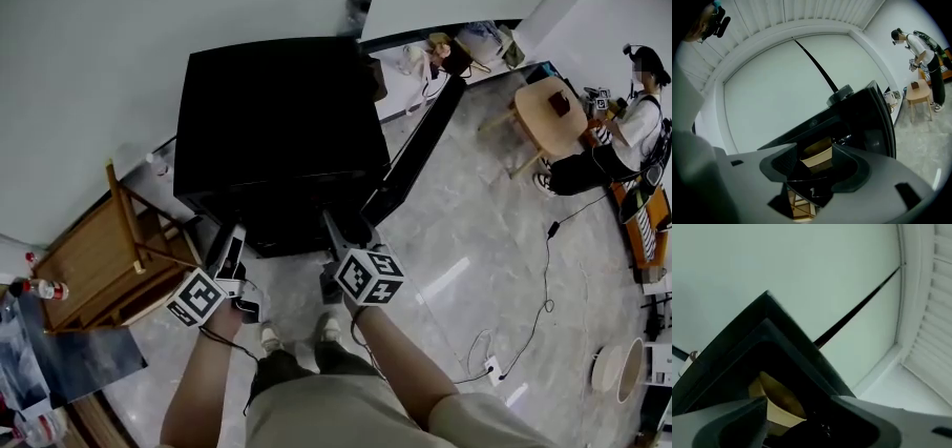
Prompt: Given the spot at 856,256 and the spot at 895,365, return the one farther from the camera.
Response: The spot at 895,365

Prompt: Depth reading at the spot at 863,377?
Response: 7.9 feet

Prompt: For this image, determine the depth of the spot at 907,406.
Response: 8.4 feet

